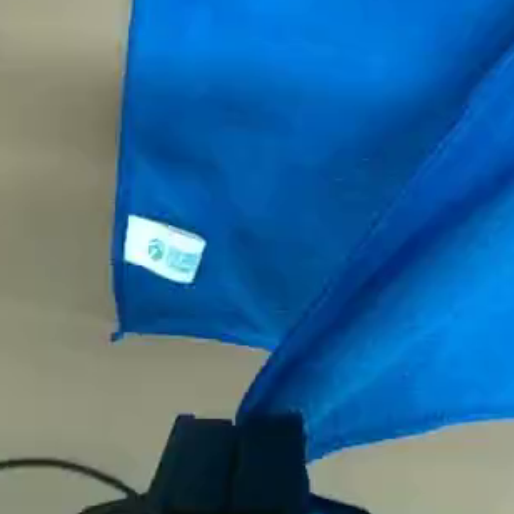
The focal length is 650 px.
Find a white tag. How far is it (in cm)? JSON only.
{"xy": [162, 251], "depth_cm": 28.2}
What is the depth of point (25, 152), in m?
0.268
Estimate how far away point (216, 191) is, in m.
0.272
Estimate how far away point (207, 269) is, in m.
0.286
